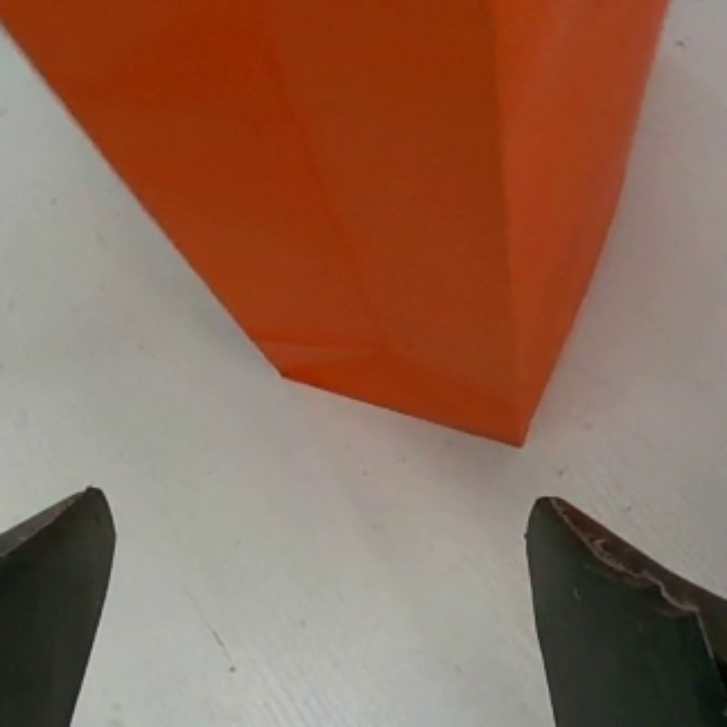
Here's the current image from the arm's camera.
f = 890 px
The lateral correction needed for the bag @ (378, 136) is to the right.
The estimated depth of the bag @ (378, 136) from the camera is 7.0 in.
